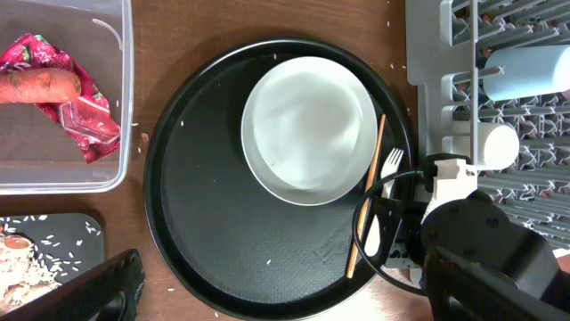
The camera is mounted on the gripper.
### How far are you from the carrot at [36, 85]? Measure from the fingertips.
0.301 meters

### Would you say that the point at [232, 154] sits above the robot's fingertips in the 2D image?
yes

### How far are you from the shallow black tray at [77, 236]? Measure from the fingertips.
0.306 meters

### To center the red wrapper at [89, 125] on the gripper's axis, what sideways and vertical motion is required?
left 0.201 meters and down 0.024 meters

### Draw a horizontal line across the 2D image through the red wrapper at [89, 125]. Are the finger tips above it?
no

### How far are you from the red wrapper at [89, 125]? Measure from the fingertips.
0.291 meters

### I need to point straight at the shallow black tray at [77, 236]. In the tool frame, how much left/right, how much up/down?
left 0.220 meters and down 0.133 meters

